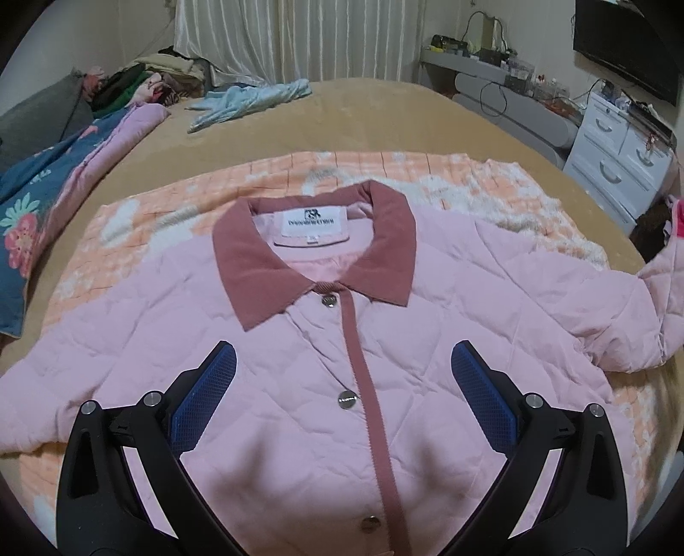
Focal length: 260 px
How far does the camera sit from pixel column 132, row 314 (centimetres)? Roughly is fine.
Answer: In camera coordinates, pixel column 132, row 314 has a depth of 22 centimetres.
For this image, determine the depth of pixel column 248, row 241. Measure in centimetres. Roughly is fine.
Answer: The range from the camera to pixel column 248, row 241 is 27 centimetres.
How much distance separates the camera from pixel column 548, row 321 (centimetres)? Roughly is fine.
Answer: In this image, the depth of pixel column 548, row 321 is roughly 21 centimetres.
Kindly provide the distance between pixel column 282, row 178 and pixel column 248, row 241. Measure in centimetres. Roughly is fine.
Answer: The real-world distance between pixel column 282, row 178 and pixel column 248, row 241 is approximately 18 centimetres.
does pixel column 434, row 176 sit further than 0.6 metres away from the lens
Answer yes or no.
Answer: No.
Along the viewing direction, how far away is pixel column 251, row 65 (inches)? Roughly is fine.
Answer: The estimated depth of pixel column 251, row 65 from the camera is 67 inches.
